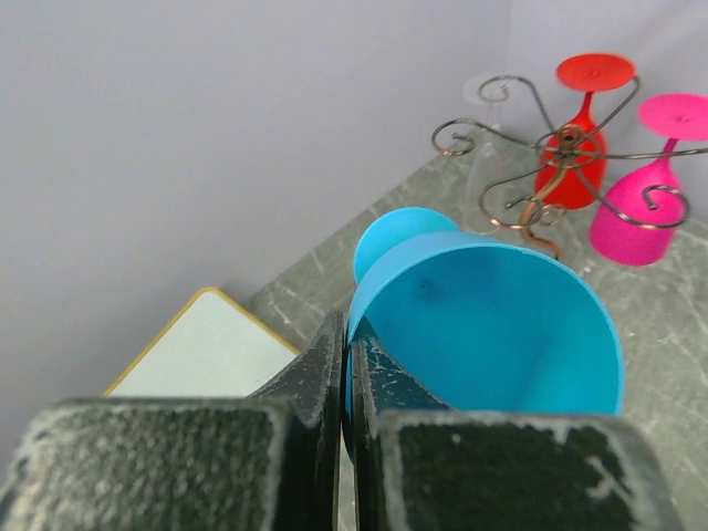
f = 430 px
<question>Which one is more distant from the lens: the spot at (684, 120) or the spot at (684, 77)? Use a full sentence.</question>
<answer>Between the spot at (684, 77) and the spot at (684, 120), the one that lies farther from the camera is the spot at (684, 77).</answer>
<question>Checking: how far is the spot at (95, 277) from the spot at (340, 280)? Use a full sentence.</question>
<answer>The segment joining the spot at (95, 277) and the spot at (340, 280) has a length of 14.8 inches.</answer>
<question>Which one is more distant from the lens: the spot at (578, 108) or the spot at (685, 364)? Use a full sentence.</question>
<answer>From the camera's viewpoint, the farther of the spot at (578, 108) and the spot at (685, 364) is the spot at (578, 108).</answer>
<question>Tell me whether the spot at (340, 280) is closer to the camera than the spot at (95, 277).</question>
<answer>No.</answer>
<question>Check whether the distance from the camera to the spot at (273, 146) exceeds 52 inches.</question>
<answer>No.</answer>
<question>The spot at (273, 146) to the spot at (578, 108), how far? Use a full sentence.</question>
<answer>The spot at (273, 146) and the spot at (578, 108) sit about 22.6 inches from each other.</answer>
